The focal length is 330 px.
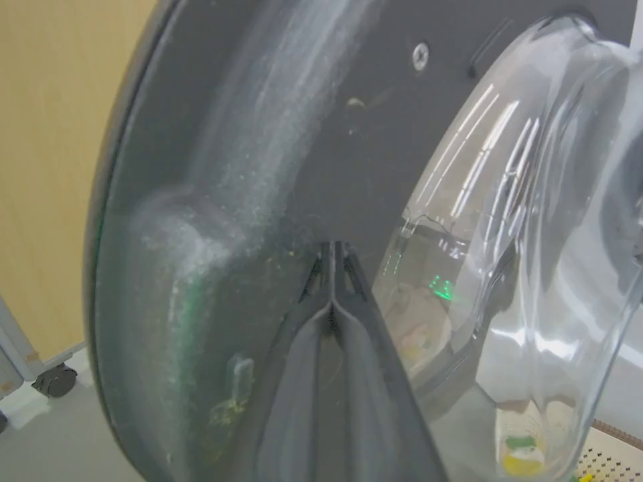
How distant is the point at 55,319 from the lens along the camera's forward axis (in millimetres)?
629

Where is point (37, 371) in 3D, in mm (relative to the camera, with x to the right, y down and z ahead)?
(-551, 254, 643)

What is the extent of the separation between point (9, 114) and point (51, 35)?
0.403 ft

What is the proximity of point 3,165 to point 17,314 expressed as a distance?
269 millimetres

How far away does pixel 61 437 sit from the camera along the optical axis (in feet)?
2.044

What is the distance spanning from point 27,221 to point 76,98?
8.32 inches

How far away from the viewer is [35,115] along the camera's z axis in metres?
0.470

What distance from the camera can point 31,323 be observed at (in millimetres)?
599

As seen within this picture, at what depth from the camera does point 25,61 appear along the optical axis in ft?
1.425

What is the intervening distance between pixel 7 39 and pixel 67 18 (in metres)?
0.079

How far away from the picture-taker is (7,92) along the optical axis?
437 millimetres

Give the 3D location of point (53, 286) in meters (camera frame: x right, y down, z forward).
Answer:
(-0.482, 0.083, 0.601)

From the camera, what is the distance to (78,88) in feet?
1.600

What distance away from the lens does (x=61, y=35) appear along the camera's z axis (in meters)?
0.445

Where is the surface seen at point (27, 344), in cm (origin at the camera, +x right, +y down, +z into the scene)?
(-54.1, 19.0, 61.0)

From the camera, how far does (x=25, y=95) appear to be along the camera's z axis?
17.76 inches
